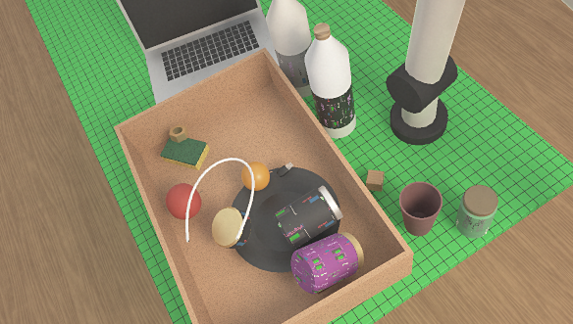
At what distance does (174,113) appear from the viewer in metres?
1.186

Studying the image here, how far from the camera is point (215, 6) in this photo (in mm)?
1368

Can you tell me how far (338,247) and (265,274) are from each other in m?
0.193

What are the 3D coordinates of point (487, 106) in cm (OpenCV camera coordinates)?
(45.6, -12.7, 112.6)

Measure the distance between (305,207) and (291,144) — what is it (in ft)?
0.774

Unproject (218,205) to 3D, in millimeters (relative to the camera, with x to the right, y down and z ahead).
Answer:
(-155, 98, 1123)

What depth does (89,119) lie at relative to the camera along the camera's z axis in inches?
52.34

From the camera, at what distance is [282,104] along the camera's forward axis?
1233 millimetres

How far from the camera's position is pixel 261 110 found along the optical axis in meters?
1.235

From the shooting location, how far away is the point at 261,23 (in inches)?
54.18

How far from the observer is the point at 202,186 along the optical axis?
1.155 meters

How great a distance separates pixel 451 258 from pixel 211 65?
2.566 feet

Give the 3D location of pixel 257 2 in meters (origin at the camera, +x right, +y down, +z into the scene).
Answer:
(-0.082, -0.450, 1.389)

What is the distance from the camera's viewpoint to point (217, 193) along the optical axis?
1.139 m

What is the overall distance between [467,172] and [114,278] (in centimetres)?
144.2

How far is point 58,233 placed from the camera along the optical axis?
82.07 inches
